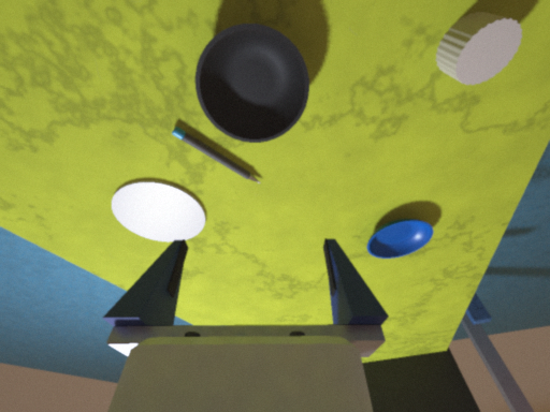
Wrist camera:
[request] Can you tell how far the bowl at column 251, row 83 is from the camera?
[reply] approx. 18.7 centimetres
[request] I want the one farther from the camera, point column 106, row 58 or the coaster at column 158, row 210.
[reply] the coaster at column 158, row 210
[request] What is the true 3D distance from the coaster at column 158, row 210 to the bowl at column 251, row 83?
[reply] approx. 18.0 centimetres
